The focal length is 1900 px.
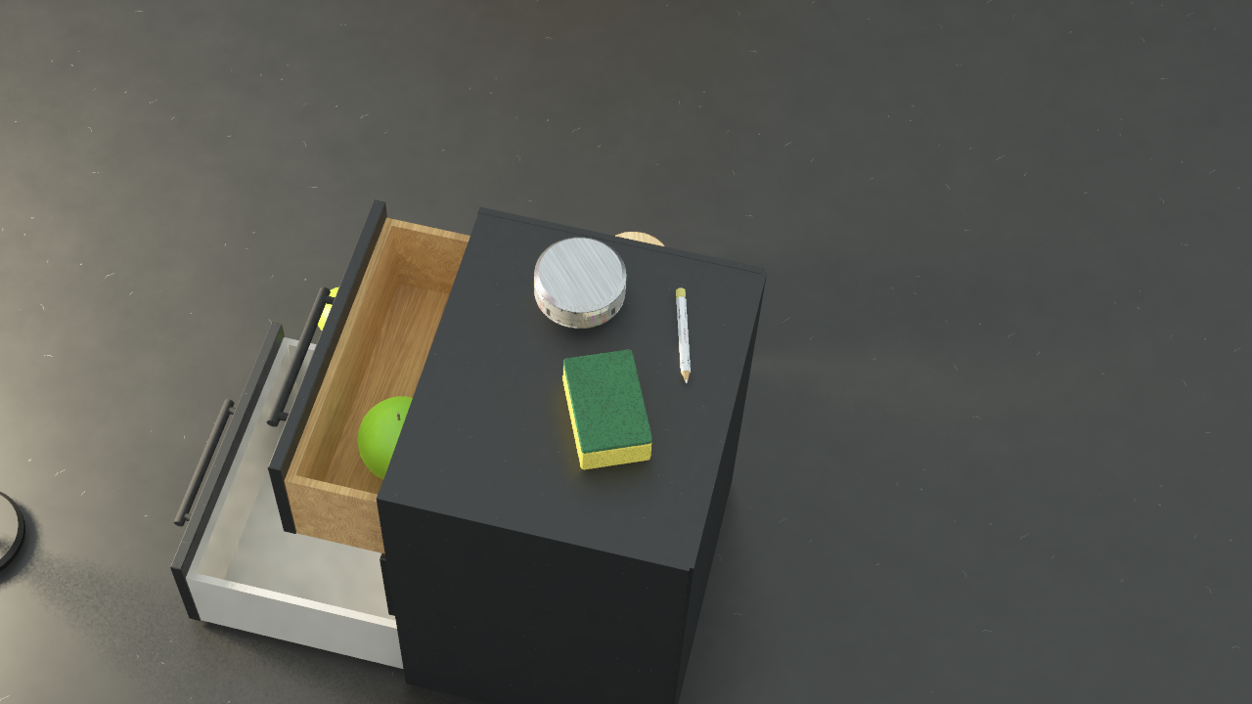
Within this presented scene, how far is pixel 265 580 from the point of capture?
2.048 metres

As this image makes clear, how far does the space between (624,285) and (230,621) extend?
598 mm

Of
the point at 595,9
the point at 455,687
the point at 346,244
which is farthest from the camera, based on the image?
the point at 595,9

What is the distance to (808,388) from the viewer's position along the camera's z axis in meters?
2.215

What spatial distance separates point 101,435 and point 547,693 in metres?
0.612

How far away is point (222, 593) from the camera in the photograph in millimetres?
1947

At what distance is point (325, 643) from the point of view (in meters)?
1.995

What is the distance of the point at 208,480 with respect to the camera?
197.3cm

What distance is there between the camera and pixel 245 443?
2025 mm

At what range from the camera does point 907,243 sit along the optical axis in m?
2.333

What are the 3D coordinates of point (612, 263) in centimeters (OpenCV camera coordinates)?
(-1.2, -8.2, 175.7)

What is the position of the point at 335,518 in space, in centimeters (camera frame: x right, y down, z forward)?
(-26.5, 15.2, 173.8)

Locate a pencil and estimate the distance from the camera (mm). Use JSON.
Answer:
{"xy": [683, 333], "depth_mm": 1750}

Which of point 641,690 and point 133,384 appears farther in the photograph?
point 133,384

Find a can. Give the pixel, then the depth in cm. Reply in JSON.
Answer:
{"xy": [580, 283], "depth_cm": 174.4}

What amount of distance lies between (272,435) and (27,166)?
53.0 centimetres

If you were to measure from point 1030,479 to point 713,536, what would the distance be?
0.431m

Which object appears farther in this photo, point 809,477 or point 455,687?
point 809,477

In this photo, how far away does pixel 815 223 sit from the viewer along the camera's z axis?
7.693 ft
